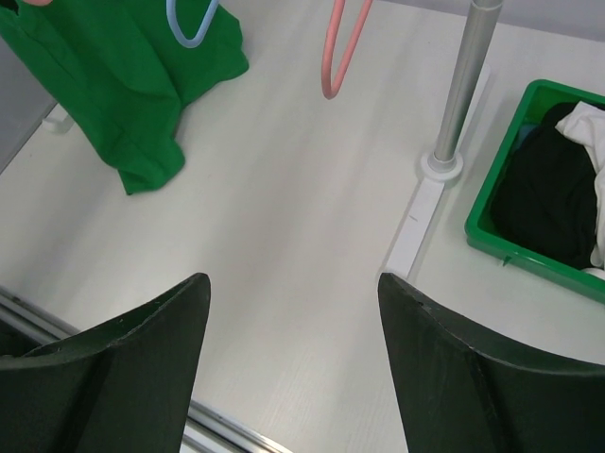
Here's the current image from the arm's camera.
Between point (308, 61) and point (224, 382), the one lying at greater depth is point (308, 61).
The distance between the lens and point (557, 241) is 387 millimeters.
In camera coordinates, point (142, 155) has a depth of 568 millimeters.
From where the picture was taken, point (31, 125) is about 656 millimeters away.
